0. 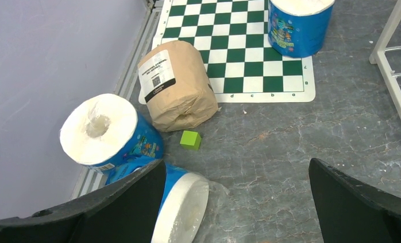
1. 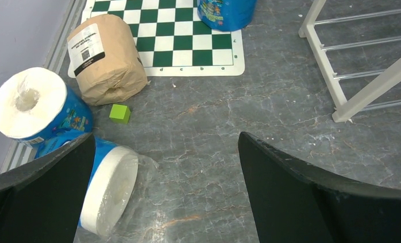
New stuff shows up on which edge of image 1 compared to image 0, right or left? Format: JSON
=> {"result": "right"}
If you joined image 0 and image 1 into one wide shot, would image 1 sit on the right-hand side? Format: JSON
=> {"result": "yes"}
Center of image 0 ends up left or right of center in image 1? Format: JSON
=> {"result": "left"}
